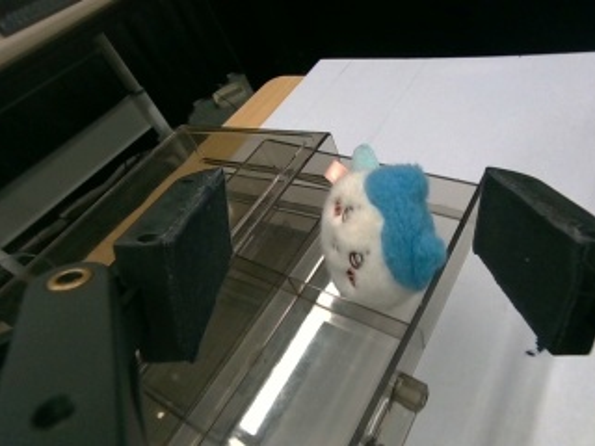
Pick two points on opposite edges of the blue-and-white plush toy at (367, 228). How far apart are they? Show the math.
Real span ≈ 5.1 cm
Edges: (319, 241), (429, 213)
Span in pixels = √((429 − 319)² + (241 − 213)²) = 114 px
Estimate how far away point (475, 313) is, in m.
0.240
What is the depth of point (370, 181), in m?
0.170
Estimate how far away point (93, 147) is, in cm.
140.9
